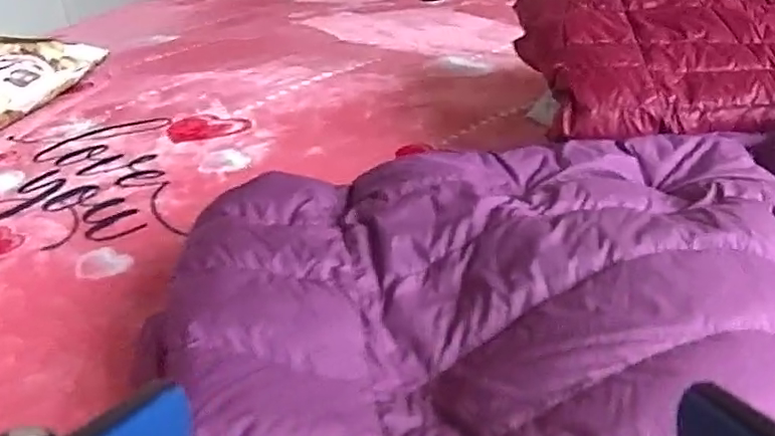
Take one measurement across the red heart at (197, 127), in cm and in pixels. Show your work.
Real size ≈ 8.8 cm
Edge pixels: (166, 132), (250, 120)
Size in the image = √((250 − 166)² + (132 − 120)²) = 85 px
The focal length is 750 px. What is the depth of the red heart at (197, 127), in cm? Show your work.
Distance = focal length × real size / size in the image = 750 × 8.8 / 85 = 77.6 cm
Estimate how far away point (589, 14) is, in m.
0.610
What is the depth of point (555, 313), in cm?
32.6
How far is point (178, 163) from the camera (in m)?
0.663
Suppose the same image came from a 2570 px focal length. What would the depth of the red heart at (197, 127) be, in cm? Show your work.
Distance = focal length × real size / size in the image = 2570 × 8.8 / 85 = 266.1 cm
